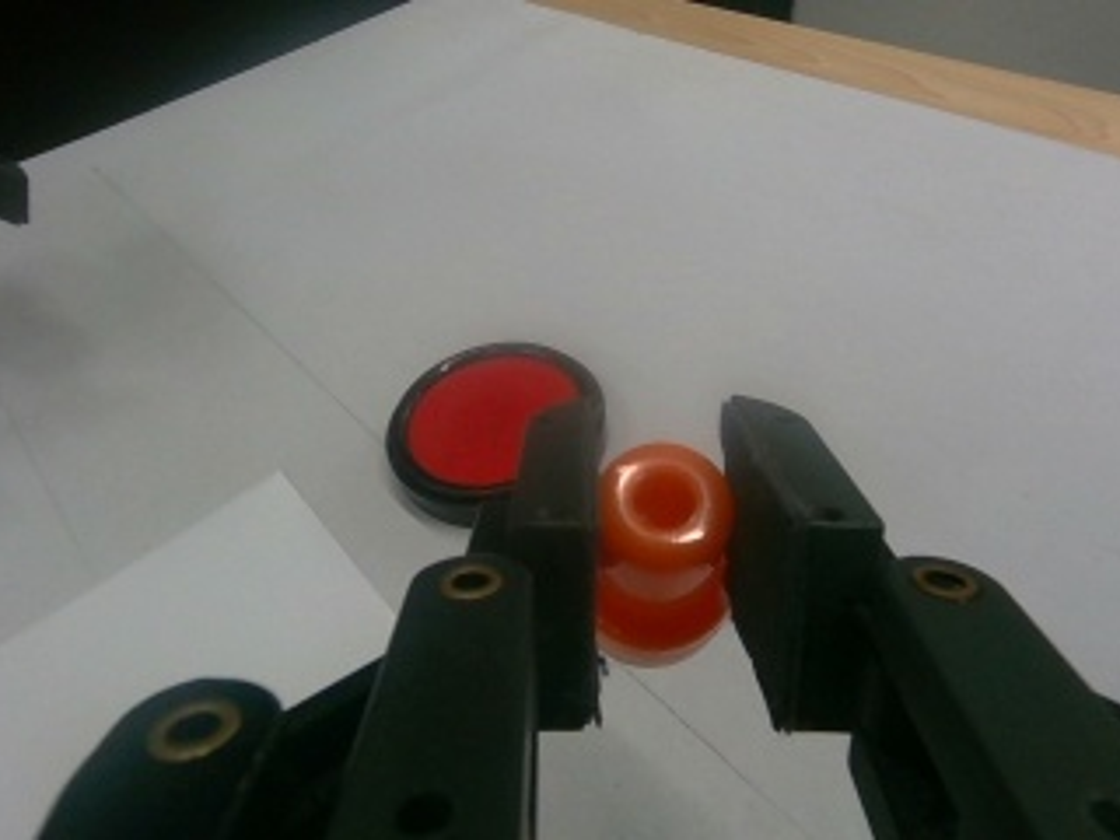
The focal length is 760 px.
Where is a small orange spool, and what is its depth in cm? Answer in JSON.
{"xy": [663, 488], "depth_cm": 9.2}
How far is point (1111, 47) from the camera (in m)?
1.270
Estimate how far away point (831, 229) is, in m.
0.307
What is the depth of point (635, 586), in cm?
9.2
